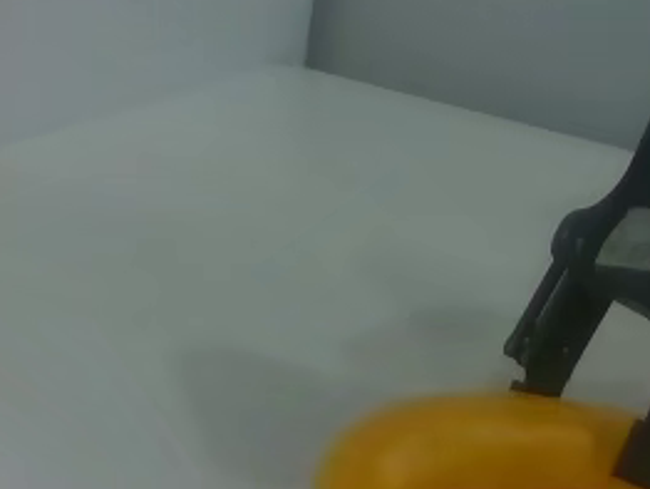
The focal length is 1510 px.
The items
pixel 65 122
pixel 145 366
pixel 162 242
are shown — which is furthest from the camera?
pixel 65 122

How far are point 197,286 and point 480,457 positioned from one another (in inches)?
8.42

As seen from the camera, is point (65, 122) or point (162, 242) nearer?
point (162, 242)

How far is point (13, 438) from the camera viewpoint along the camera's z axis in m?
0.50

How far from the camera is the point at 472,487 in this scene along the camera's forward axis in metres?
0.47

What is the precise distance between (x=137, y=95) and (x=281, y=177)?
13.0cm

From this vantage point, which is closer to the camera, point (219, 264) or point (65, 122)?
point (219, 264)

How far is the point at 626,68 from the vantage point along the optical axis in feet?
3.24

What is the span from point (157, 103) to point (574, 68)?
0.28 metres

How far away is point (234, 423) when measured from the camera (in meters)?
0.54

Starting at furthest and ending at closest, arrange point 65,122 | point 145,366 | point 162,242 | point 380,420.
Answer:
point 65,122
point 162,242
point 145,366
point 380,420

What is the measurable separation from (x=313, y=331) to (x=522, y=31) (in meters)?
0.45

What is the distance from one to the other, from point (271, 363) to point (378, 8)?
516mm

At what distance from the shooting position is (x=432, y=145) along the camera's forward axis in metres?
0.91

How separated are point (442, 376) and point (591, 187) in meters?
0.30

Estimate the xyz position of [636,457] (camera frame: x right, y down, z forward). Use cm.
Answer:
(9.6, 6.6, 47.2)

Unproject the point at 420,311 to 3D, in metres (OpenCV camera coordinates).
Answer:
(0.041, 0.029, 0.658)

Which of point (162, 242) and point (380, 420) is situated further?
point (162, 242)

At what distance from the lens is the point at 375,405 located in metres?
0.56

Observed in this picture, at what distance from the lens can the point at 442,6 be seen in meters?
1.03

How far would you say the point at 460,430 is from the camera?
18.47 inches

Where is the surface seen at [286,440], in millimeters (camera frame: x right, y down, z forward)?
(-13, 69, 528)

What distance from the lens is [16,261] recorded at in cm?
64.3
